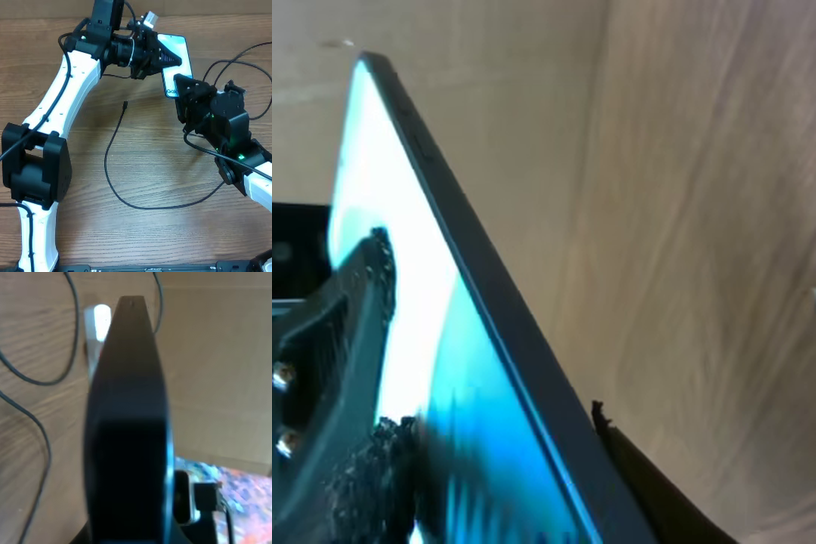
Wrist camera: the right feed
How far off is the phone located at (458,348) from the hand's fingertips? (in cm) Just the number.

2.7

